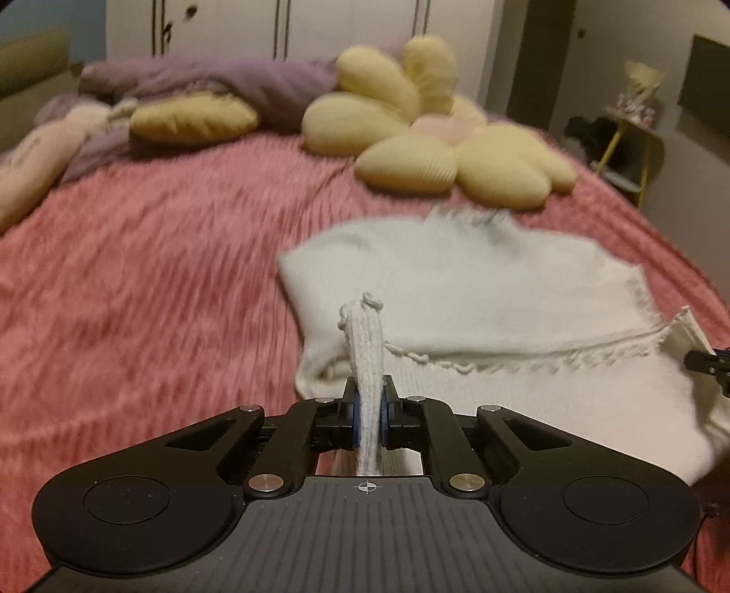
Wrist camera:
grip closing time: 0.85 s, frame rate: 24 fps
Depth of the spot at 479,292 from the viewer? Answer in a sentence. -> The range from the camera to the spot at 479,292 is 30.9 cm.
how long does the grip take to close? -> the grip takes 0.85 s to close.
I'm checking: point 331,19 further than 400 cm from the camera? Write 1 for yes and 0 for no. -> 0
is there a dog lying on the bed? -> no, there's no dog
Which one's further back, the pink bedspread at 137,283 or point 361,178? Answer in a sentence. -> Of the pink bedspread at 137,283 and point 361,178, the one sitting further away is point 361,178.
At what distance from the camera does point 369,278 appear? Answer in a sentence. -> The scene depth at point 369,278 is 30.5 cm.
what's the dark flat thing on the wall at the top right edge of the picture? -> looks like a wall-mounted screen
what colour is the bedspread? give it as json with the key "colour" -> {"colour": "pink"}
